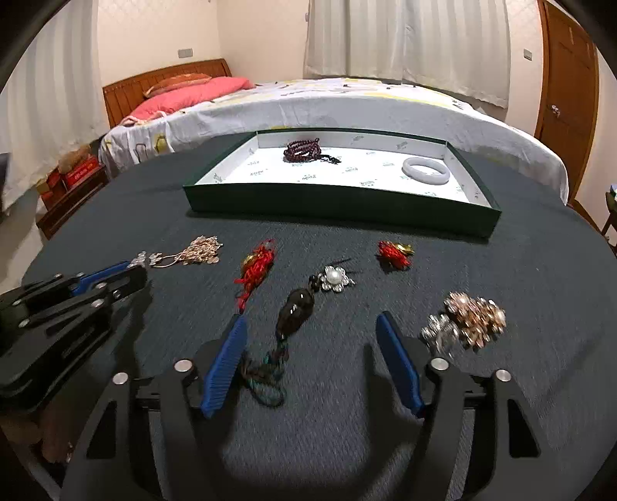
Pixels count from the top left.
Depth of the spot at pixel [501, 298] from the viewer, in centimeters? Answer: 14.1cm from the camera.
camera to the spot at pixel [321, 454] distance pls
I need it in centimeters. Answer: Looks like 8.7cm.
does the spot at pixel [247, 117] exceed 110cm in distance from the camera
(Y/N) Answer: N.
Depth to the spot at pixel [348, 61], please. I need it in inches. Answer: It's about 53.1in away.
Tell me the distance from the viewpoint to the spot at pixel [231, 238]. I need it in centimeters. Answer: I'd say 21.0cm.
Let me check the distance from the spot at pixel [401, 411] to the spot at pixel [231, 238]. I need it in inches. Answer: Close to 7.5in.
